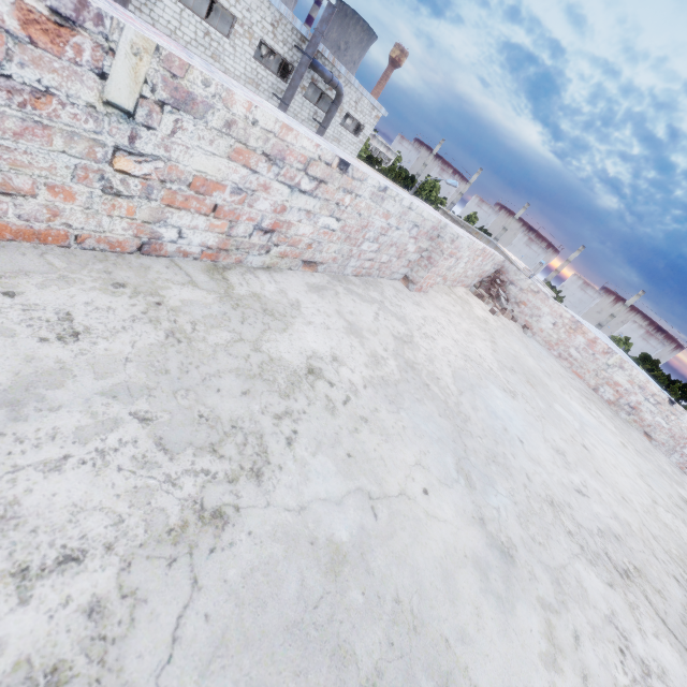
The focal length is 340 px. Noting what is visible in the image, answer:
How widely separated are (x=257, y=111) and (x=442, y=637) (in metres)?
2.06

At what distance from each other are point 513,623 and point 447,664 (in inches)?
17.7

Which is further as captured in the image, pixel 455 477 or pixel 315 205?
pixel 315 205

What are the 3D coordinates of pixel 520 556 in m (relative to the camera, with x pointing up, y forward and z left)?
(-1.02, 1.65, -0.85)

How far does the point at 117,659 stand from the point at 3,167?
1.36 m

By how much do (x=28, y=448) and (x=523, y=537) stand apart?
2.09 metres

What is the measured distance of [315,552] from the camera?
3.49 feet

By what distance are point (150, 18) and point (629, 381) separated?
75.2ft

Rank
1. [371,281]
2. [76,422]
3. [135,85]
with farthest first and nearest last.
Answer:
[371,281], [135,85], [76,422]

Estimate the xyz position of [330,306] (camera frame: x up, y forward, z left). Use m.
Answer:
(0.26, 2.41, 0.09)

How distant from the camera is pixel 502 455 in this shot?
2332mm

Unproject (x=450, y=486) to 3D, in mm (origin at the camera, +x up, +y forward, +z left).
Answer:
(-719, 1723, -536)

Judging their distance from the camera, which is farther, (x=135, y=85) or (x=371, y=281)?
(x=371, y=281)

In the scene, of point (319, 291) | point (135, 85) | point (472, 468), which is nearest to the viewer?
point (135, 85)

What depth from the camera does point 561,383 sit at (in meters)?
5.46

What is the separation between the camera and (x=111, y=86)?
1.07 meters

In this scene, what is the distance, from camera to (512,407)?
3184mm

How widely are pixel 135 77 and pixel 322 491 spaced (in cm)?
151

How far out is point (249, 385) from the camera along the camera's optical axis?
1.40 m

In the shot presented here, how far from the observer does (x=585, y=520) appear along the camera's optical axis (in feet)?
7.79

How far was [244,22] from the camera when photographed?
59.1 feet

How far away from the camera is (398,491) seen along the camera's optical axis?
1479 millimetres

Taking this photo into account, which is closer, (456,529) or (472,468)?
(456,529)
